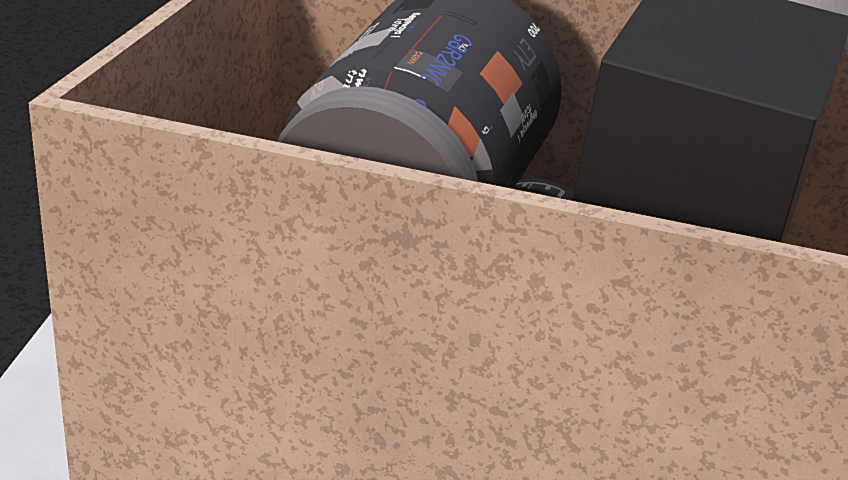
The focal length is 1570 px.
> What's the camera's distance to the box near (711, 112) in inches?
around 21.1 inches
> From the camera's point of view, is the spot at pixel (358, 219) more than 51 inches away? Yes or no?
no
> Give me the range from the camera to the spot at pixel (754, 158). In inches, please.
around 21.1 inches
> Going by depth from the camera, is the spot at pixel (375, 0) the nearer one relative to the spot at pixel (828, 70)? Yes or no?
no
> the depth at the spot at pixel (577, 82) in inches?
around 27.0 inches
